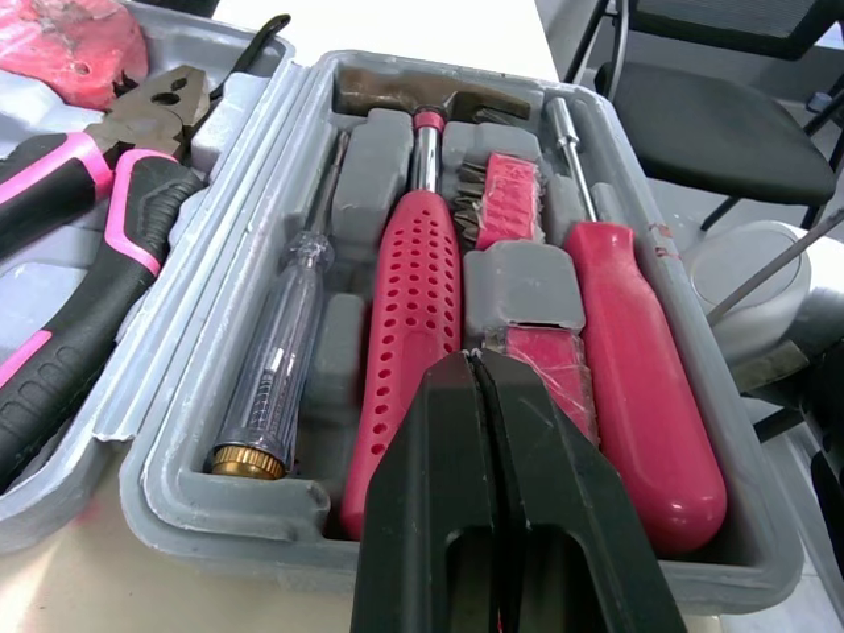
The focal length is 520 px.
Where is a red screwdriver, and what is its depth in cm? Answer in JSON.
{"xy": [632, 356], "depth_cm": 11.6}
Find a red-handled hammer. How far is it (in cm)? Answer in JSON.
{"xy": [418, 296], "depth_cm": 11.9}
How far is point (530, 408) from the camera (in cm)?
7.2
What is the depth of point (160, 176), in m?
0.134
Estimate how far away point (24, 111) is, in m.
0.148
